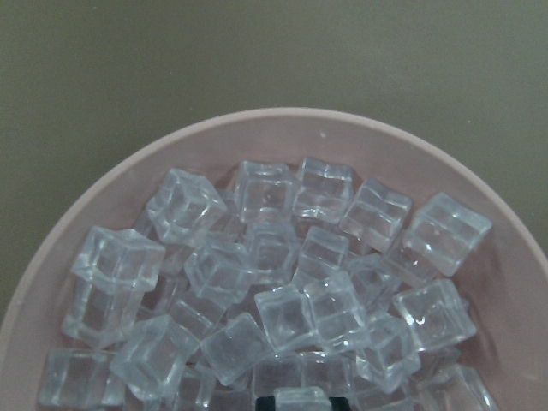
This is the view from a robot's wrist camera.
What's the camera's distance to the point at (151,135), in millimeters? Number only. 247
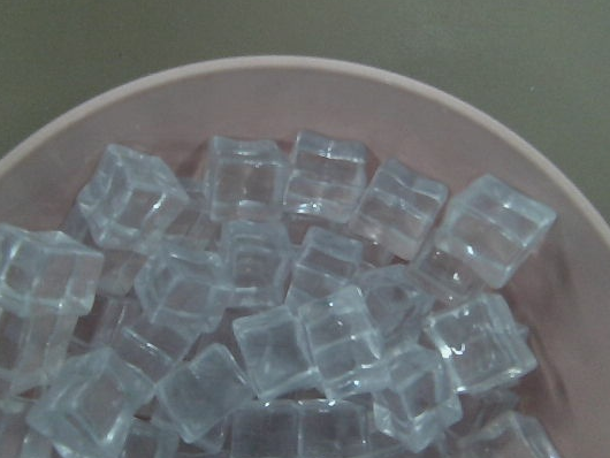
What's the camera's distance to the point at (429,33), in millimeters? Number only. 262
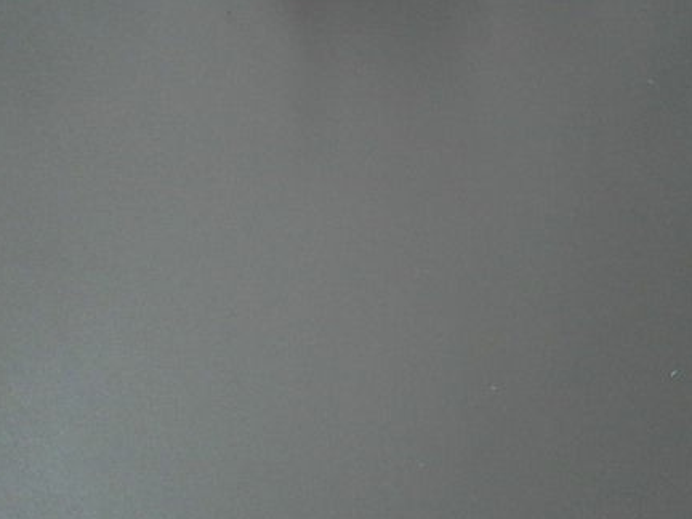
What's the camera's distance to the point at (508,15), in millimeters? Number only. 352
